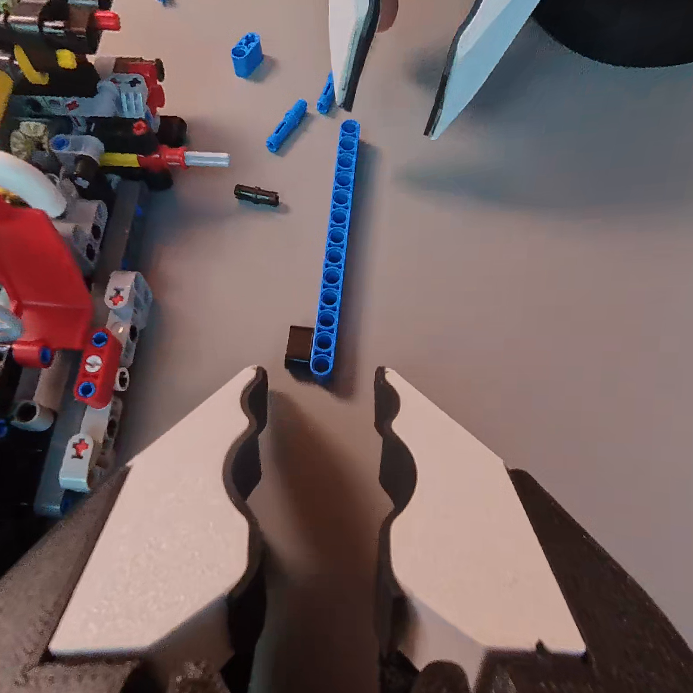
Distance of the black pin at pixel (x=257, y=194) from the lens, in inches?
7.2

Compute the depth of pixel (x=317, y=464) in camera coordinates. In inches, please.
5.7

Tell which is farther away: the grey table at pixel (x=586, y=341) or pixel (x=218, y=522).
grey table at pixel (x=586, y=341)

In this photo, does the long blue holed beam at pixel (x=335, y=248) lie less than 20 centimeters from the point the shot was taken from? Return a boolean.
true

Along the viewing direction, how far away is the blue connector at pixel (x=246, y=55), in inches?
8.3

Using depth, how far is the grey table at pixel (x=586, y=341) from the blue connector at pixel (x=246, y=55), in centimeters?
17.0

